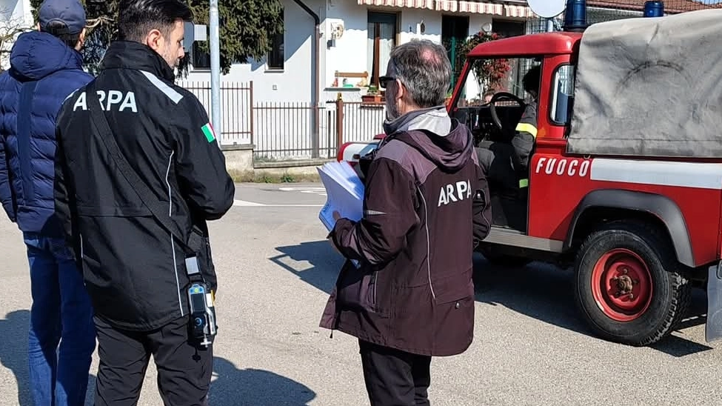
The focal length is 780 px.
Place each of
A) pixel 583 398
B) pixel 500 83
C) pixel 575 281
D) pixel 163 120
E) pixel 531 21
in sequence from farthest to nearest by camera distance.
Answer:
1. pixel 531 21
2. pixel 500 83
3. pixel 575 281
4. pixel 583 398
5. pixel 163 120

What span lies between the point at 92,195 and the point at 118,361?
2.02 feet

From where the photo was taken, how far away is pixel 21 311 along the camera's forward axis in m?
5.90

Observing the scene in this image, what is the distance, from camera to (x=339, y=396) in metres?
4.43

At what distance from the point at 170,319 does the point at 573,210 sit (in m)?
3.75

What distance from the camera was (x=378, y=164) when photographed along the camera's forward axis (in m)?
2.74

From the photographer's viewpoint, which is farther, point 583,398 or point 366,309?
point 583,398

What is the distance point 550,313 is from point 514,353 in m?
1.12

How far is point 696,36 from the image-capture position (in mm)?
5120

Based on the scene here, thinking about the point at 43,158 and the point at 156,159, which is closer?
the point at 156,159

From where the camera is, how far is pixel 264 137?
17448mm

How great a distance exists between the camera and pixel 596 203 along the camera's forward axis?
5.48m

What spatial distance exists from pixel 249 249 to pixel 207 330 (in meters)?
5.81

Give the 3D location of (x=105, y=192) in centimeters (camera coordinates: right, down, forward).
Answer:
(-88, -3, 266)

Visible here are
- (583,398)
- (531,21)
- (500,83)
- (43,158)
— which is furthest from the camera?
(531,21)

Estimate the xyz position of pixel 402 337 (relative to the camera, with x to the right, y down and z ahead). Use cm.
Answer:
(15, 49, 283)

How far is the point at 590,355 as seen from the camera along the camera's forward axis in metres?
5.27

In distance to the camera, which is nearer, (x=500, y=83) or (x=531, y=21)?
(x=500, y=83)

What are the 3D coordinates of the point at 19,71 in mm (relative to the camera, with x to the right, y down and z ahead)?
(-1495, -575, 3365)

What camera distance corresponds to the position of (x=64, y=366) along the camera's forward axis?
11.2ft

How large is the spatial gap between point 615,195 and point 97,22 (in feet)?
45.7

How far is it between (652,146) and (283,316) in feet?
9.64

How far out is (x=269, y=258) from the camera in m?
8.08
